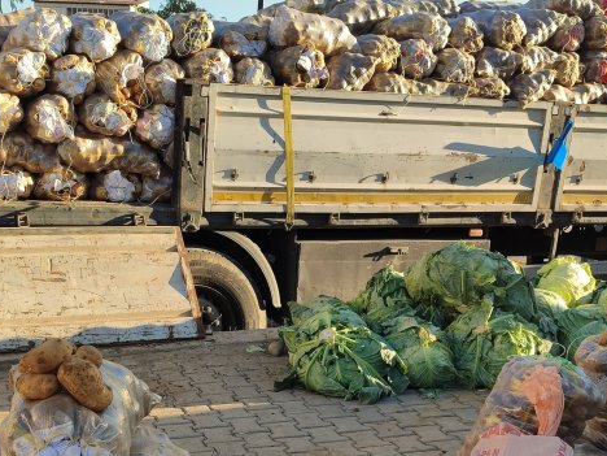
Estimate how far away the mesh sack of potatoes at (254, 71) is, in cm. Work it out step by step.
Edge pixels: (234, 77), (274, 77)
Real size ~ 31.7 cm
Size in pixels = 274 - 234 = 40 px
Focal length ~ 870 px
Depth = focal length * real size / size in pixels = 870 * 31.7 / 40 = 689.5 cm
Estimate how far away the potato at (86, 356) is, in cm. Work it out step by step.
Edge pixels: (74, 350), (102, 362)
Real size ~ 12.9 cm
Size in pixels = sqrt((102 - 74)**2 + (362 - 350)**2) = 30 px
Depth = focal length * real size / size in pixels = 870 * 12.9 / 30 = 374.1 cm
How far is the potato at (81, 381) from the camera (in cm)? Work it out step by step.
Edge pixels: (64, 362), (109, 405)
Real size ~ 24.4 cm
Size in pixels = sqrt((109 - 64)**2 + (405 - 362)**2) = 62 px
Depth = focal length * real size / size in pixels = 870 * 24.4 / 62 = 342.4 cm
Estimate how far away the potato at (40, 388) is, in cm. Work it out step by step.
Edge pixels: (14, 386), (60, 386)
Real size ~ 17.8 cm
Size in pixels = 60 - 14 = 46 px
Depth = focal length * real size / size in pixels = 870 * 17.8 / 46 = 336.7 cm
